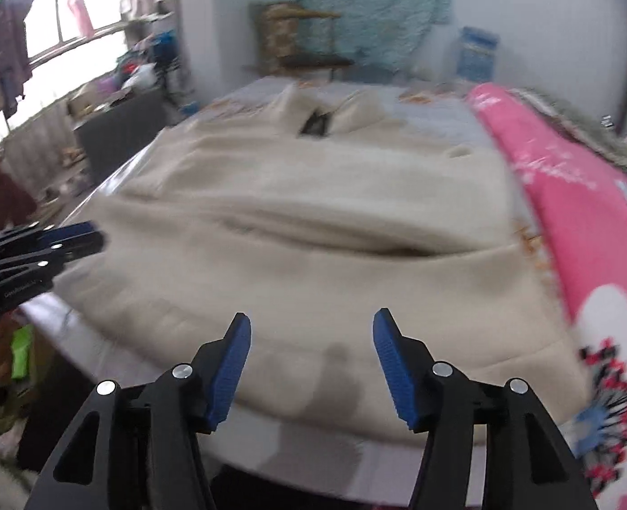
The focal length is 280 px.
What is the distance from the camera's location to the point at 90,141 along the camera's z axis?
1.026m

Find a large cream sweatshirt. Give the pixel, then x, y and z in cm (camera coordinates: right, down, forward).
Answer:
(313, 205), at (0.0, -4.1, 22.5)

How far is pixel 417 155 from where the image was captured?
304 mm

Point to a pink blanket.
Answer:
(591,240)

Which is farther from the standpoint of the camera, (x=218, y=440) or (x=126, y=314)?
(x=126, y=314)

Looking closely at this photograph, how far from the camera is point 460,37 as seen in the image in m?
1.229

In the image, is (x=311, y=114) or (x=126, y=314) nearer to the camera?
(x=126, y=314)

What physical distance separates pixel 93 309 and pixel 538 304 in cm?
35.0

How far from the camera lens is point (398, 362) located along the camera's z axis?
3.30 inches

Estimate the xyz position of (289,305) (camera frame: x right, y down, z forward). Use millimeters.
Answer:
(-16, 33, 179)

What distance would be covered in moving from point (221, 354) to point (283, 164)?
0.246 metres

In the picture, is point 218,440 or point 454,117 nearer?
point 218,440

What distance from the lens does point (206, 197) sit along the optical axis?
243mm

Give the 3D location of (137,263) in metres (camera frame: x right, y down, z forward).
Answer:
(-0.152, 0.008, 0.204)

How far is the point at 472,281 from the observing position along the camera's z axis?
18.1 cm

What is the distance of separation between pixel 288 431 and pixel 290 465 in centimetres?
2.1

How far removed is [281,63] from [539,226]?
1.439m

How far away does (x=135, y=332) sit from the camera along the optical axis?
0.539 ft

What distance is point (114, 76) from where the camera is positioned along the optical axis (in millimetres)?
1356
